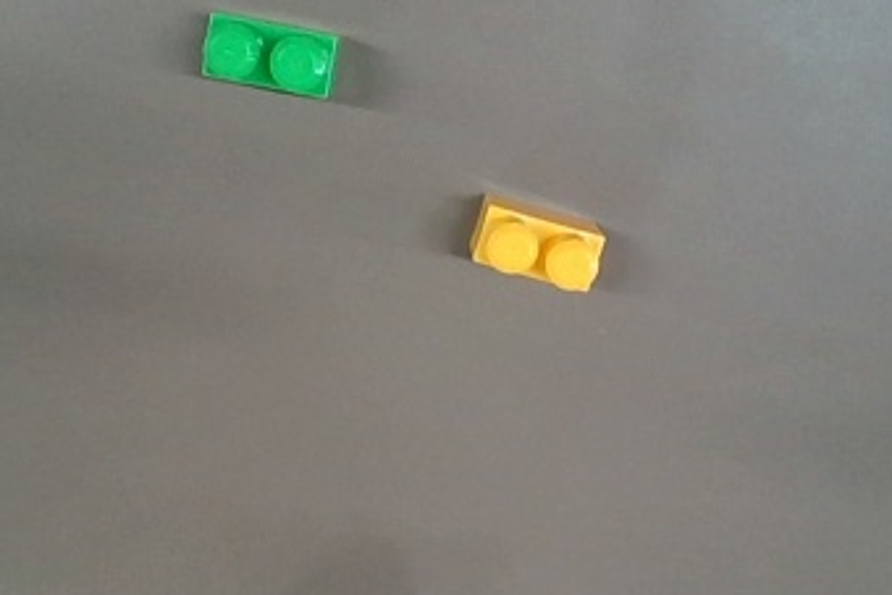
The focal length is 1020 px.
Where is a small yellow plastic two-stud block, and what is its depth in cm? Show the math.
Location: (523, 239)
Edge pixels: (475, 227), (599, 261)
Apparent size = sqrt((599 - 475)^2 + (261 - 227)^2) = 129 px
Physical size: about 6.5 cm
Distance from the camera = focal length * physical size / apparent size = 1020 * 6.5 / 129 = 51.4 cm
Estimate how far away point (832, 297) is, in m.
0.567
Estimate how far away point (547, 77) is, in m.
0.536
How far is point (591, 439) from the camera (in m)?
0.589
